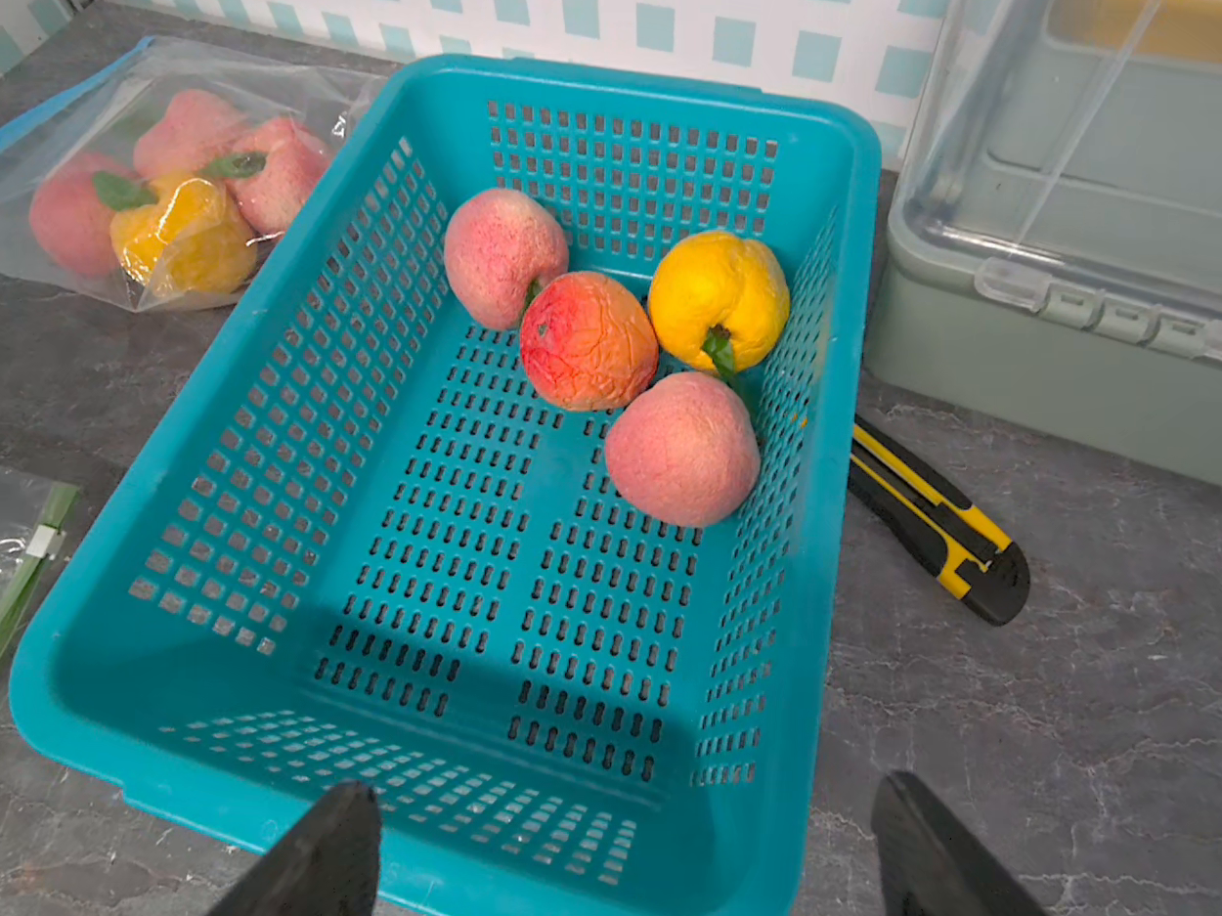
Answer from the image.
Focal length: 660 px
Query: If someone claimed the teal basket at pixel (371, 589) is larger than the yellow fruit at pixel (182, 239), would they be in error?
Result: no
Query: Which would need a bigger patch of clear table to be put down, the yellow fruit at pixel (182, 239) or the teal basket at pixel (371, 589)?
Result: the teal basket
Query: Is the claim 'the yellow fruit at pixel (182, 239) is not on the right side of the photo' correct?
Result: yes
